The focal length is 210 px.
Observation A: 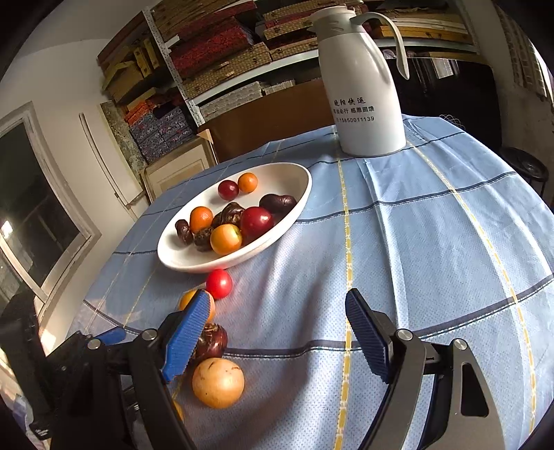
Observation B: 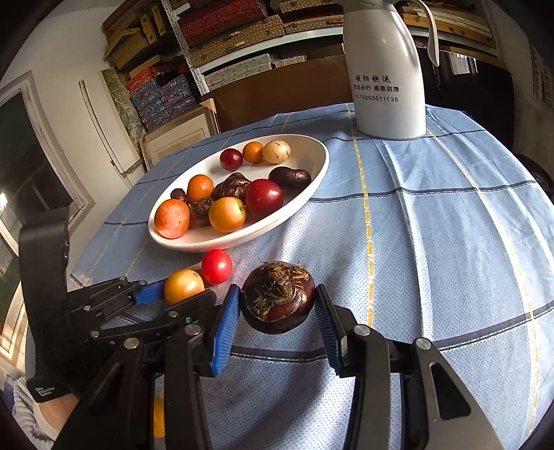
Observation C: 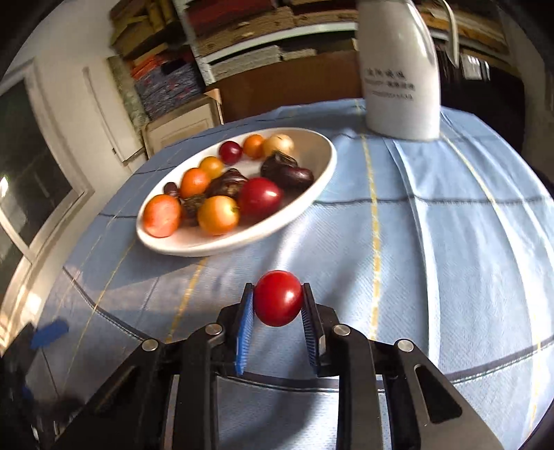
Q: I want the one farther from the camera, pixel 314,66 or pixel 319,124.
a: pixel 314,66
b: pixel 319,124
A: a
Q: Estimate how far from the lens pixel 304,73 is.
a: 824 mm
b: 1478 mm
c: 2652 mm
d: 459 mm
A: a
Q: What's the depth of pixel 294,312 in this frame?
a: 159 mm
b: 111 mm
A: b
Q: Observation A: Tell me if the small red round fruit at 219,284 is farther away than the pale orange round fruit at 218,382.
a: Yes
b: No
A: a
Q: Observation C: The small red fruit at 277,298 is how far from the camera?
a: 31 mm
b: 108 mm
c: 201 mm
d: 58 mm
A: b
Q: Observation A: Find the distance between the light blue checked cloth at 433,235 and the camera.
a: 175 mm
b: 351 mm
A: a
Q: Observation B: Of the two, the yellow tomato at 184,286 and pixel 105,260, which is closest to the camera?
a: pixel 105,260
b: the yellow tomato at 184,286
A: b
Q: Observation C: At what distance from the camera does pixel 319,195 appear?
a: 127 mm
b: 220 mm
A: b
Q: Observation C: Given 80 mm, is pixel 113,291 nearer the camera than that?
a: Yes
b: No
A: b
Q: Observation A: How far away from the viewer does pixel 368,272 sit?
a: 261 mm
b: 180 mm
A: b
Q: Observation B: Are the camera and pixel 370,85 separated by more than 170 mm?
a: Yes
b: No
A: a
